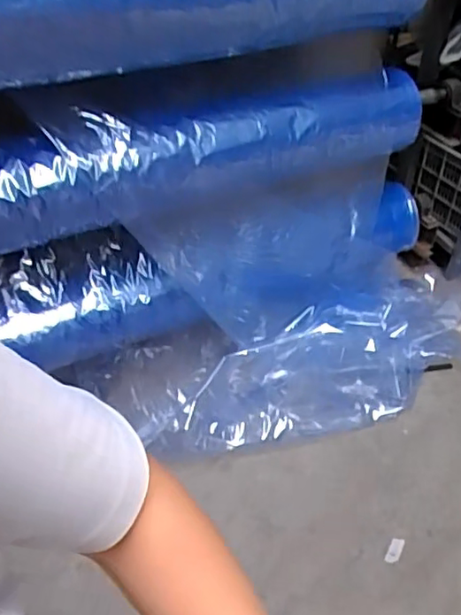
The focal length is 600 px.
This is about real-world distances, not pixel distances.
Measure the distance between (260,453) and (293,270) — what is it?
1.712 ft

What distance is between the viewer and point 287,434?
163.3cm

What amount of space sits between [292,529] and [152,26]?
116.2cm

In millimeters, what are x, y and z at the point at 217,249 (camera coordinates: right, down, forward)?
(-33, -153, 1607)

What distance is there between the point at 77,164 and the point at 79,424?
1046 mm

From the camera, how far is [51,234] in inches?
53.46

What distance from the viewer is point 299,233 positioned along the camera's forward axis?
65.63 inches

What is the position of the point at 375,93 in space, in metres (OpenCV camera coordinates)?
(0.355, -0.521, 1.468)

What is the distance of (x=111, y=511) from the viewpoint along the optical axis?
1.070 ft

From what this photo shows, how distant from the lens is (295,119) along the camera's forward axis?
57.25 inches

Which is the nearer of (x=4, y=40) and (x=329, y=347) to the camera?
(x=4, y=40)

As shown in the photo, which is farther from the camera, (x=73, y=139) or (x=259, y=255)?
(x=259, y=255)

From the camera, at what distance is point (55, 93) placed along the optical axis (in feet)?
4.087

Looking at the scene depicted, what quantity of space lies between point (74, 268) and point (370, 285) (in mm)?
889

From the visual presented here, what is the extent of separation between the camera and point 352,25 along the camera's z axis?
54.95 inches

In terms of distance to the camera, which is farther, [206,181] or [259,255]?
[259,255]

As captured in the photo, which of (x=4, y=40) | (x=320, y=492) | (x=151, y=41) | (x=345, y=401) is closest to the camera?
(x=4, y=40)

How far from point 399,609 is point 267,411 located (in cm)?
59.1

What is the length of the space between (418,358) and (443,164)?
69.6 cm

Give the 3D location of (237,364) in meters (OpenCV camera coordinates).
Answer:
(0.022, 0.162, 1.715)

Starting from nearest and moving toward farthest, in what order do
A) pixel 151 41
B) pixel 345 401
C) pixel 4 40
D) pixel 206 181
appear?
pixel 4 40 → pixel 151 41 → pixel 206 181 → pixel 345 401

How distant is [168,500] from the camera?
0.373 meters

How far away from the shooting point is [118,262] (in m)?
1.579
